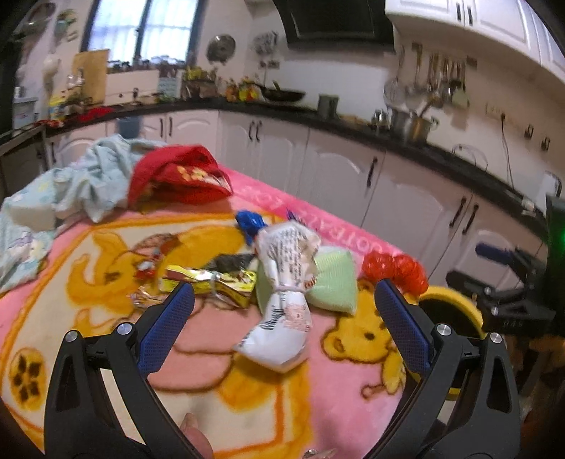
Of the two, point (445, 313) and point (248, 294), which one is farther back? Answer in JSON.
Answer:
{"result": "point (445, 313)"}
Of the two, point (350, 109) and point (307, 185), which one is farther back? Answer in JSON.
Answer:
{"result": "point (350, 109)"}
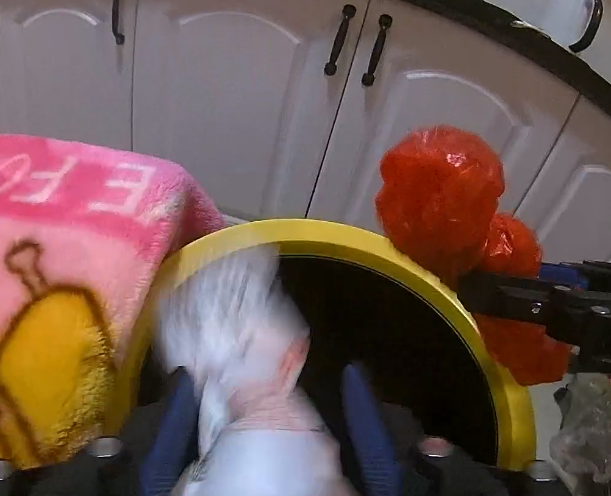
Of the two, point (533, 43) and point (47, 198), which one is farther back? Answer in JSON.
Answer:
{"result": "point (533, 43)"}
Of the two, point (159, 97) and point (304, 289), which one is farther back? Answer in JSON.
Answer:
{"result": "point (159, 97)"}
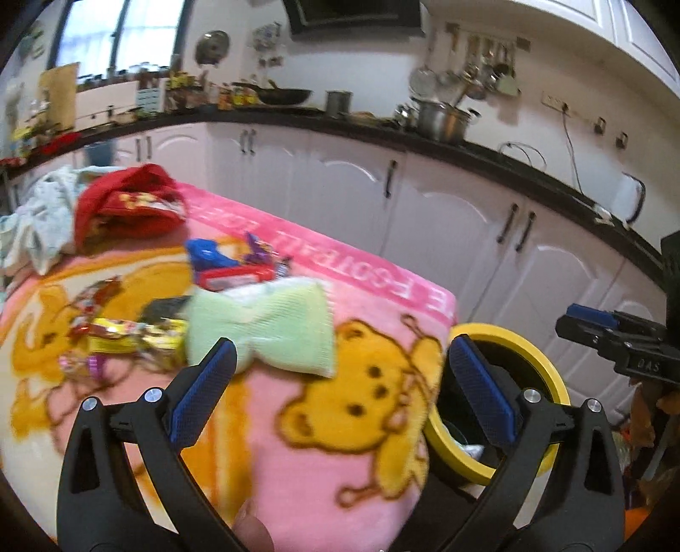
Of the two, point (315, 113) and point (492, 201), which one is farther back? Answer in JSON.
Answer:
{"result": "point (315, 113)"}
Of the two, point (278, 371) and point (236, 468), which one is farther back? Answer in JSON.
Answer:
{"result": "point (278, 371)"}
